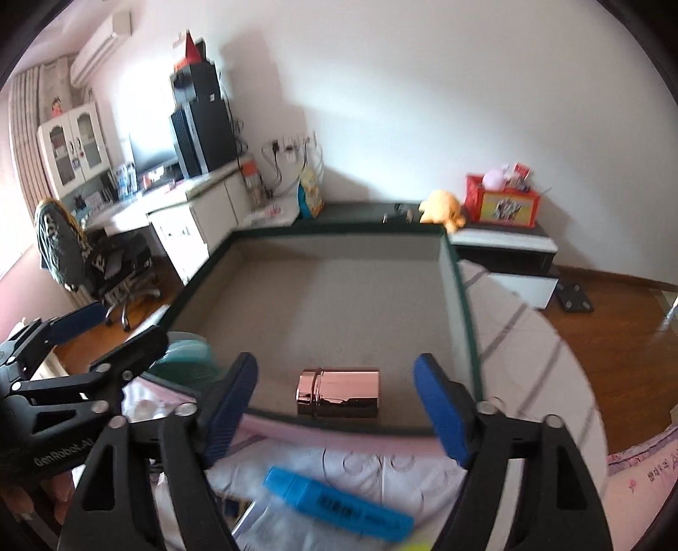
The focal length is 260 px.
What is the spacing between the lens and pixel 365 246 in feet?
1.028

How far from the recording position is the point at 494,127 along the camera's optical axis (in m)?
0.853

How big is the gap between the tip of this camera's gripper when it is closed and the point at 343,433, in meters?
0.043

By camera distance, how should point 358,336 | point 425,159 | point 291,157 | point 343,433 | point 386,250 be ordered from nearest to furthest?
1. point 343,433
2. point 358,336
3. point 386,250
4. point 425,159
5. point 291,157

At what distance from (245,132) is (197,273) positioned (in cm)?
122.7

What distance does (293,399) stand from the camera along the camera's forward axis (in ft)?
0.643

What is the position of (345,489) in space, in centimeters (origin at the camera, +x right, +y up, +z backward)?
(0.8, -13.4, -13.9)

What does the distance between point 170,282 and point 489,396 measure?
81.90 inches

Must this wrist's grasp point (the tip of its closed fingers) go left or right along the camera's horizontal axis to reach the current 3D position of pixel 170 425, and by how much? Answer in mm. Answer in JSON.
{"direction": "left", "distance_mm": 50}

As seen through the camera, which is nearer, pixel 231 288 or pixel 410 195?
pixel 231 288

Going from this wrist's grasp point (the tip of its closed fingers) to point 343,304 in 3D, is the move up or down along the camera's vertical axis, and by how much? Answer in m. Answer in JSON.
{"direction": "up", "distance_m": 0.022}

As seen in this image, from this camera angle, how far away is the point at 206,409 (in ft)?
0.226

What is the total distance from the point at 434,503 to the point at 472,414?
0.372 feet

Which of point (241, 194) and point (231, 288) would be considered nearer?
point (231, 288)

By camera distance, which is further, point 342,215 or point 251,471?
point 342,215

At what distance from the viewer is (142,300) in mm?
1611

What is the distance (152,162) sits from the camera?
117.1 centimetres

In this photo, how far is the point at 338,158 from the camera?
3.801ft

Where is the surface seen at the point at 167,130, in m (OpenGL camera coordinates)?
(-0.951, 0.908, -1.055)

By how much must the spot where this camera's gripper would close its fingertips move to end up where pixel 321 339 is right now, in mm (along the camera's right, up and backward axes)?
(-13, -10, -112)

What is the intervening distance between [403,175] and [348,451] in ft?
4.030

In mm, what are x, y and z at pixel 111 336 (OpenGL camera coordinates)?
(-1570, -326, -1320)

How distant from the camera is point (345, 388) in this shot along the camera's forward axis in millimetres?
154

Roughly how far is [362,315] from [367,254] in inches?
3.67

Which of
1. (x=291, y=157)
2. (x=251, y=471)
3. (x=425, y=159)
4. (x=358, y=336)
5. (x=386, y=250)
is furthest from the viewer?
(x=291, y=157)

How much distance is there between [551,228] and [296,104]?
4.890ft

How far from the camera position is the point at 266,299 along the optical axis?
0.965ft
